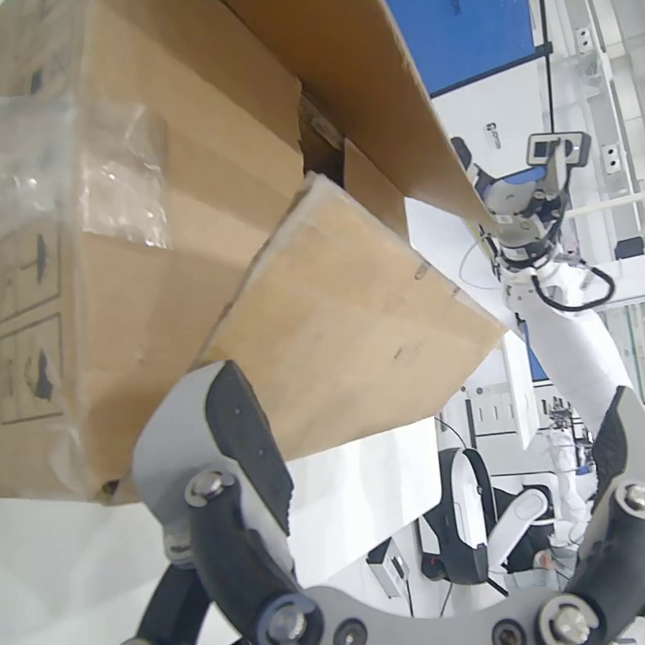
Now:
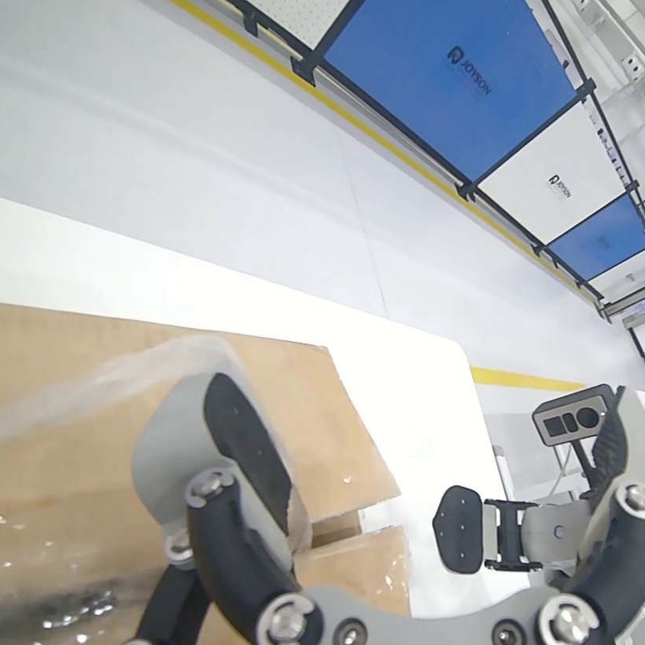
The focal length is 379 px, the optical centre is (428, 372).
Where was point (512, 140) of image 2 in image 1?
[466, 72]
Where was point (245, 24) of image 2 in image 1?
out of view
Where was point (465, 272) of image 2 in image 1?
hidden
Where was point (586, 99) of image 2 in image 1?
[541, 59]
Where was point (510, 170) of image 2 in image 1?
[456, 101]
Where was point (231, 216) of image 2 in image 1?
hidden
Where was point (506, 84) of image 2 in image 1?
[476, 14]
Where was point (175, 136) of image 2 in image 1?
out of view
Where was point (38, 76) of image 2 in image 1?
out of view
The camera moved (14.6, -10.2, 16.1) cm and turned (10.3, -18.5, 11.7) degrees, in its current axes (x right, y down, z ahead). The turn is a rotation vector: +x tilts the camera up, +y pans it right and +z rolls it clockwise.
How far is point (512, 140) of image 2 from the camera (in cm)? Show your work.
In image 1: (466, 72)
Lens distortion: too large to triangulate
Depth ~ 257.5 cm
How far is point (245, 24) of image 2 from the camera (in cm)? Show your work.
In image 1: out of view, so can't triangulate
Depth ~ 164.3 cm
